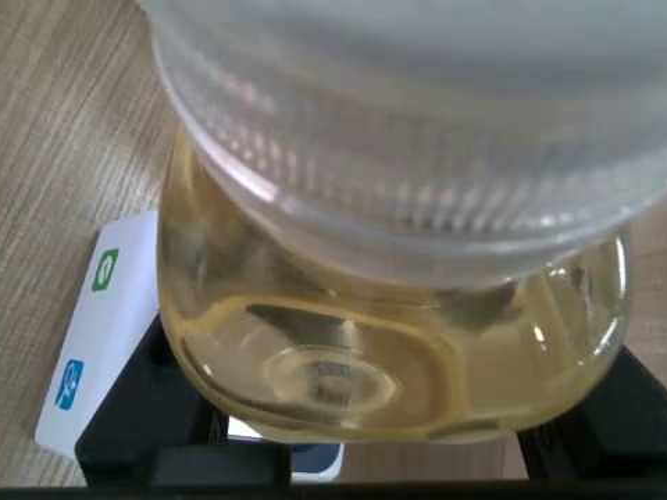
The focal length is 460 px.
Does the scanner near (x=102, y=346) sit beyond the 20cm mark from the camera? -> nope
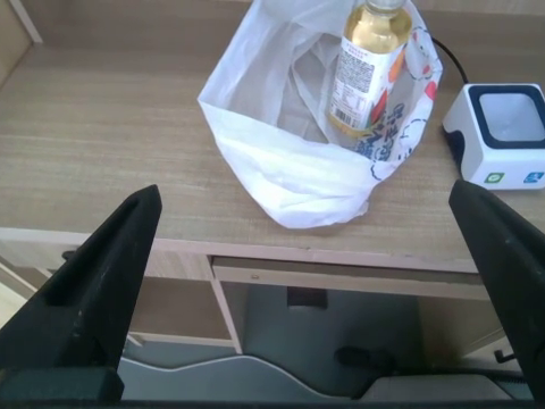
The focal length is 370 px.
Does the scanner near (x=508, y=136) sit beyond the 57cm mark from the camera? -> nope
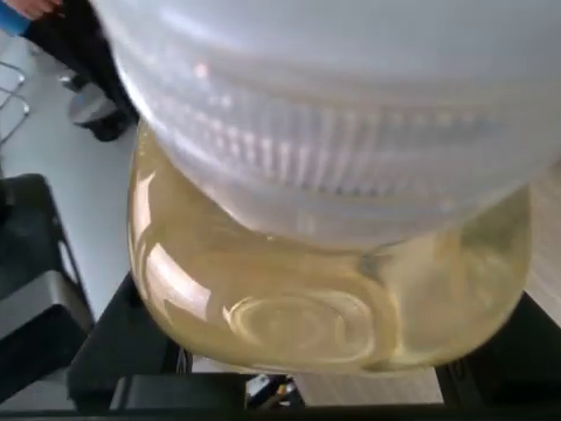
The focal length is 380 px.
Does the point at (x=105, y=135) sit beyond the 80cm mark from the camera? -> yep
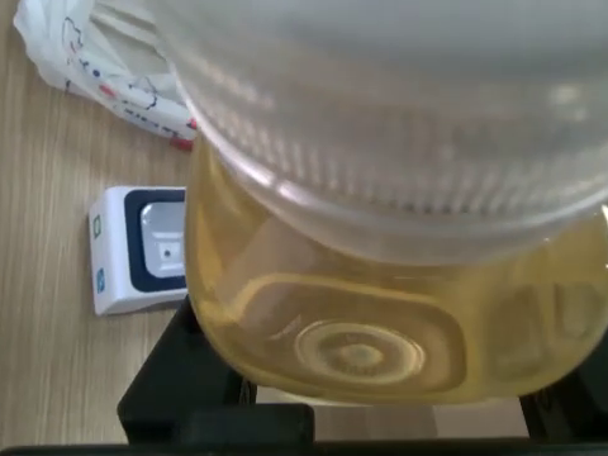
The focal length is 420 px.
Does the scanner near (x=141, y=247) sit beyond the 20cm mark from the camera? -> yep
